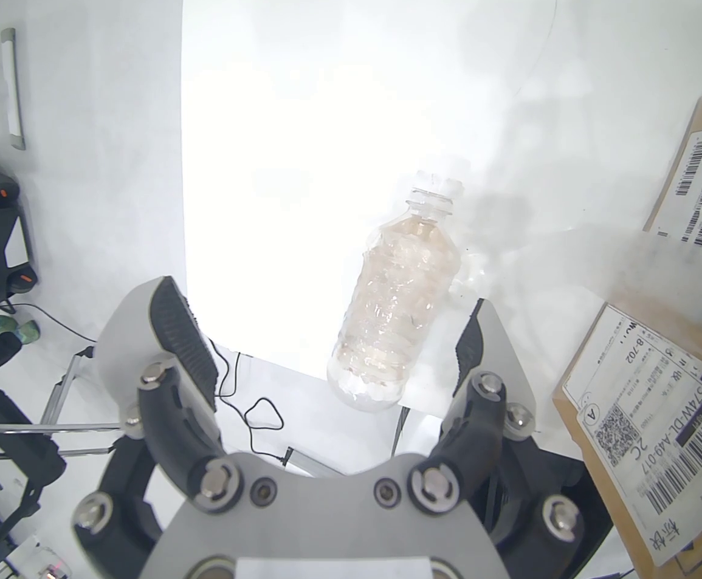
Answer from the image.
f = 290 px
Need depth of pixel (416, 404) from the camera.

Approximately 29.2 cm.

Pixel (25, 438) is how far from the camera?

Approximately 94.7 cm.

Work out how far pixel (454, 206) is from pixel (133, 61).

Approximately 123.2 cm.

